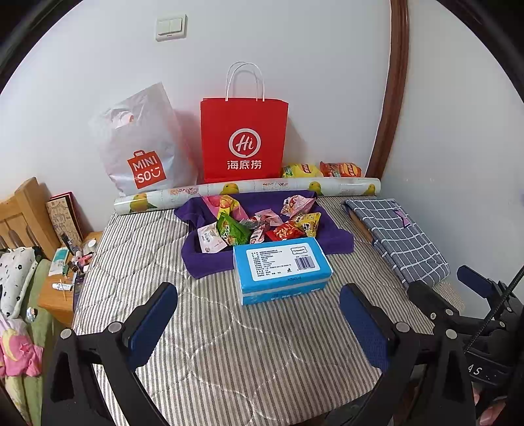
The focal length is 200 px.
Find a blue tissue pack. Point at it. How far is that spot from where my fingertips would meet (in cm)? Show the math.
Where the fingertips would meet: pixel (258, 280), depth ≈ 13.1 cm
Blue tissue pack: pixel (275, 269), depth ≈ 31.6 cm
Forward = object depth − fingertip depth = 31.6 − 13.1 = 18.5 cm
Right of the fingertips ≈ 2.7 cm
Down from the fingertips ≈ 3.2 cm
Straight-line distance = √(forward² + right² + down²) = √(18.5² + 2.7² + 3.2²) = 19.0 cm
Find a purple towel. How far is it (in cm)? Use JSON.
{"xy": [333, 240], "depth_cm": 41.6}
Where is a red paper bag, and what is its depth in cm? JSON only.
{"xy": [242, 130], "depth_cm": 48.0}
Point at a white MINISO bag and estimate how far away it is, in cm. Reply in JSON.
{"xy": [142, 150], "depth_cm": 41.3}
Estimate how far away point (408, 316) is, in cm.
30.1
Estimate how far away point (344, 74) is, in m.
0.510
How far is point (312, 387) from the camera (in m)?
0.217
